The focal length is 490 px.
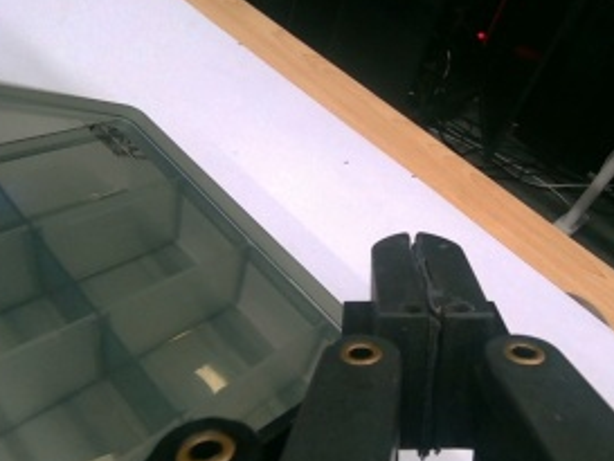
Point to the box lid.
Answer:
(64, 311)

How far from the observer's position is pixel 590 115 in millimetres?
1645

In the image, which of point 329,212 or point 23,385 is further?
point 329,212

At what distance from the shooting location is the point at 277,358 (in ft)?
0.59

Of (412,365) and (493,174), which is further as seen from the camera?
(493,174)

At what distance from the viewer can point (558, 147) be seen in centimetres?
177.5

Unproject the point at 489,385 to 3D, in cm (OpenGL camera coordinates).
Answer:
(2.5, -2.2, -6.5)

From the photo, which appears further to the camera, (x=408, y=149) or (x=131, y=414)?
(x=408, y=149)

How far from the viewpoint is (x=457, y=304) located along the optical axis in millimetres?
80

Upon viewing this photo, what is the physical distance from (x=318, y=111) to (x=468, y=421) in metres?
0.34

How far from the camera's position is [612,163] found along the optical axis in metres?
1.34

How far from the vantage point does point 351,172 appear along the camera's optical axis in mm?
341

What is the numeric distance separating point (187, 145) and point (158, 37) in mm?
141

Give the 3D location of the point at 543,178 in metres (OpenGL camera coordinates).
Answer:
(0.892, 0.196, -1.754)

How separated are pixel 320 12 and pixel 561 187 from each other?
1066 millimetres

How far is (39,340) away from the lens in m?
0.16

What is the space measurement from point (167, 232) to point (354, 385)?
0.663 feet

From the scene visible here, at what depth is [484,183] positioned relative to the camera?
0.41 m
